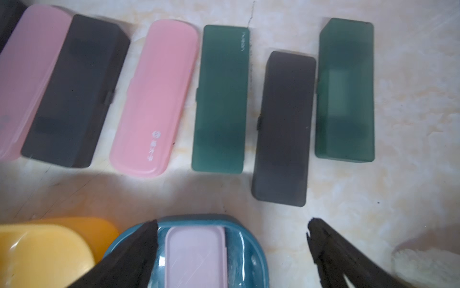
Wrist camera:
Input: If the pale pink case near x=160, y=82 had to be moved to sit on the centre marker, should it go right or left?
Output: right
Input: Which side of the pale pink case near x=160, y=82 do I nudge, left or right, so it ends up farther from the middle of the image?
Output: right
